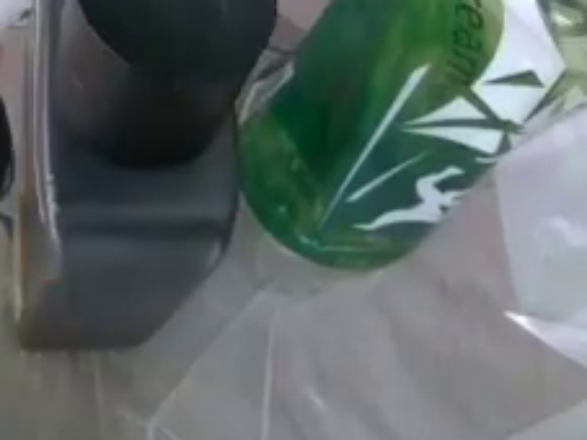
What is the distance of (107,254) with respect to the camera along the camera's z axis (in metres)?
0.17

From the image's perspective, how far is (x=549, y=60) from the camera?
0.15m

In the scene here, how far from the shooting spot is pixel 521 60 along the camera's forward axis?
0.15 metres

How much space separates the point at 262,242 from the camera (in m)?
0.23

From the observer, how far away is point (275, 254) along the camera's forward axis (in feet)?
0.77

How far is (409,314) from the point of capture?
237mm

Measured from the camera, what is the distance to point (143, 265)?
171 millimetres

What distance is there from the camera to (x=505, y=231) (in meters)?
0.24

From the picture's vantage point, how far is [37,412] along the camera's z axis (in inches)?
8.06
